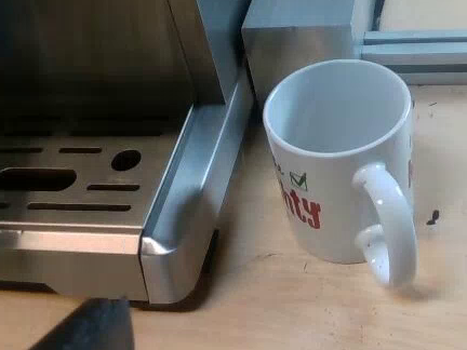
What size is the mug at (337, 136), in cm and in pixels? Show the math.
Real span: about 12.0 cm
Endpoints: (335, 61), (343, 263)
Apparent span = sqrt((343 - 335)^2 + (263 - 61)^2) = 202 px
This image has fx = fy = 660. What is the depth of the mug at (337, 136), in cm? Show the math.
Distance = focal length * real span / apparent span = 660 * 12.0 / 202 = 39.2 cm
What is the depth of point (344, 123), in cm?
41.4
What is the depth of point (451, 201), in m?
0.42
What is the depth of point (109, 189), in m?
0.40
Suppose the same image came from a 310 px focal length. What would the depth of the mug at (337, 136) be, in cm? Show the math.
Distance = focal length * real span / apparent span = 310 * 12.0 / 202 = 18.4 cm
